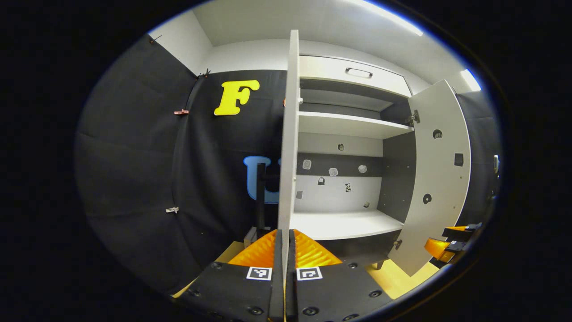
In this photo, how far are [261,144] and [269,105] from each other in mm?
261

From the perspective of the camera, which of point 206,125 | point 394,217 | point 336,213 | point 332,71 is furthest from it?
point 206,125

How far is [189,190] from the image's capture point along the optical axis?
716 mm

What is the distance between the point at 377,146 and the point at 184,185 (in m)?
1.133

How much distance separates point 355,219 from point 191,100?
120.4cm

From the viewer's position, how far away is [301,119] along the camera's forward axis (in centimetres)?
45.2

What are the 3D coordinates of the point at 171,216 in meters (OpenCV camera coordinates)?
(-0.758, 0.407, 0.665)

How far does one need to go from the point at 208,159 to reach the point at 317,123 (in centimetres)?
61.6

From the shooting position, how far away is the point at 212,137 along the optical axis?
0.729 meters

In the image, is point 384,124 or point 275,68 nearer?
point 384,124

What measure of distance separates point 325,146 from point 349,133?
0.130 m

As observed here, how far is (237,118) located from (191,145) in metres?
0.339

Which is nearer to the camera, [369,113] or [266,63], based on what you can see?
[369,113]

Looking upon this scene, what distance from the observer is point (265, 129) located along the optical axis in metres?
0.749

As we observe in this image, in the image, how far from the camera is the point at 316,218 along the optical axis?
1.854 ft

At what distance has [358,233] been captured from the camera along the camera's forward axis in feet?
1.242

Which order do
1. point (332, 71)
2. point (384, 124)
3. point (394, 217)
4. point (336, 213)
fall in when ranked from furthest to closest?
point (336, 213) → point (394, 217) → point (384, 124) → point (332, 71)

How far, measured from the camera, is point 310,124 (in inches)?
20.01

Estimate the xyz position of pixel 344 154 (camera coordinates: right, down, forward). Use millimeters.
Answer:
(284, -46, 647)

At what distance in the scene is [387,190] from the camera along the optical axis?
21.23 inches

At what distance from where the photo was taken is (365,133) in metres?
0.550

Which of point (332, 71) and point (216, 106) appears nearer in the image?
point (332, 71)

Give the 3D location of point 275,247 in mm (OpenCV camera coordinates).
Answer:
(-8, 77, 95)
